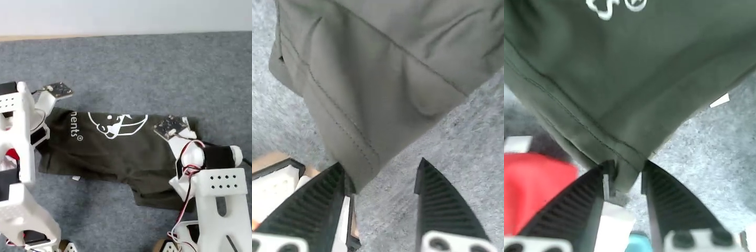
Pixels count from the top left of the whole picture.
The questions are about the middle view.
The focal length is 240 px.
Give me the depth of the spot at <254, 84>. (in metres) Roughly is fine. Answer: 0.18
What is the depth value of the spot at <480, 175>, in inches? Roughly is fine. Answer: 9
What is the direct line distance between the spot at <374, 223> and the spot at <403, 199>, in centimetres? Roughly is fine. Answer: 4
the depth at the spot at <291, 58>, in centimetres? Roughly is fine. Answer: 16
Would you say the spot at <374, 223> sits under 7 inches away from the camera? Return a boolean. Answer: False
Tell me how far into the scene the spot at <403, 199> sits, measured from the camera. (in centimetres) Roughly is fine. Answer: 23
